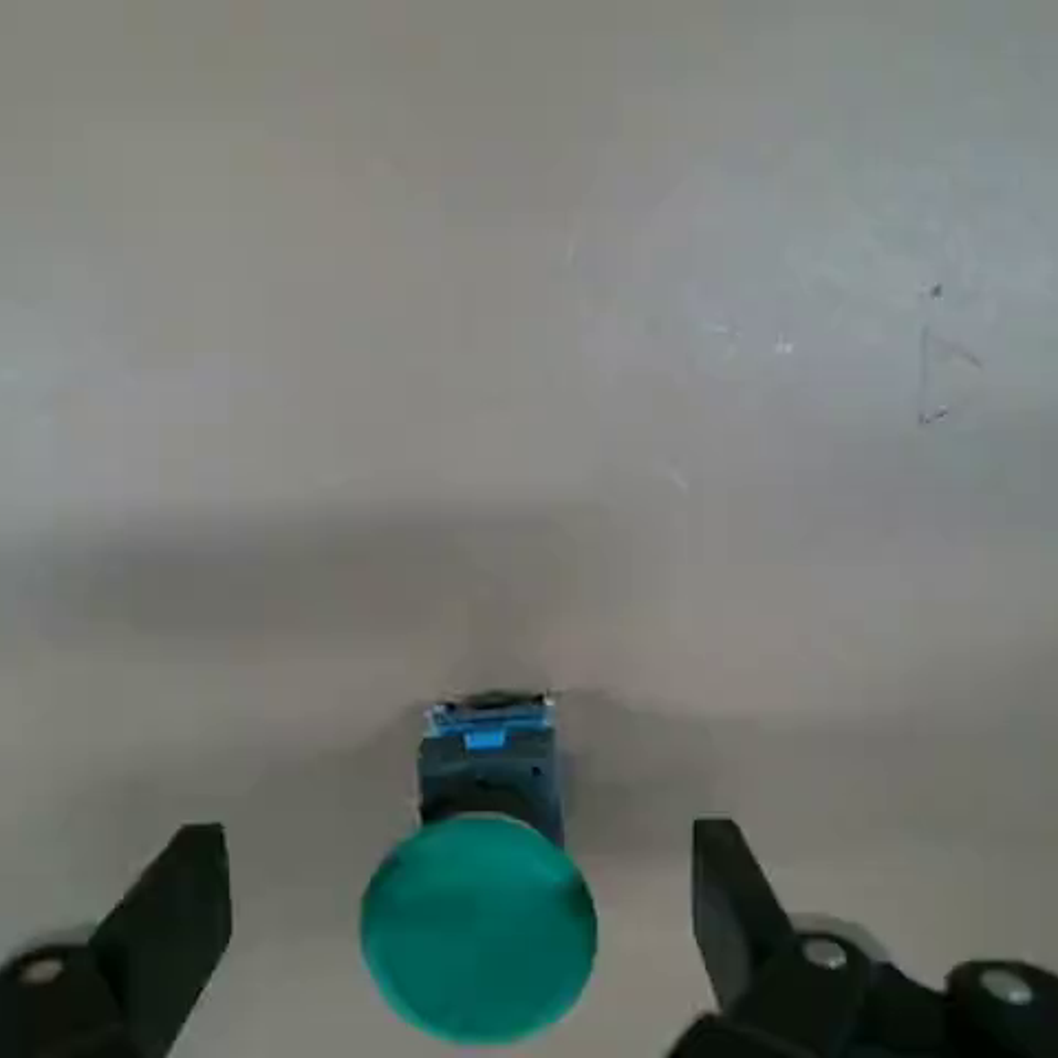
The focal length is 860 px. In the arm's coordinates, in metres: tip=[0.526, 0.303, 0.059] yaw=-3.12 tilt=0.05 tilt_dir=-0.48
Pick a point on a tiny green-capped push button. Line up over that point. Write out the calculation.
Tiny green-capped push button: at (479, 920)
Where the gripper would land: (467, 831)
Gap right in the picture: about 0.004 m
Gap up in the picture: about -0.003 m
Picture right, in the arm's axes = (cos(yaw), sin(yaw)) = (cos(-3.12), sin(-3.12)) = (-1.000, -0.022)
Picture up, in the arm's axes = (-sin(yaw), cos(yaw)) = (0.022, -1.000)
Move = gap right * picture right + gap up * picture up = 0.004 * (-1.000, -0.022) + (-0.003) * (0.022, -1.000) = (-0.004, 0.003) m
New position = tip + move = (0.526, 0.303) + (-0.004, 0.003) = (0.522, 0.306) m
Length of the move = sqrt((-0.004)^2 + 0.003^2) = 0.005 m
Lined up already (within 0.02 m)? 0.005 < 0.02, so yes
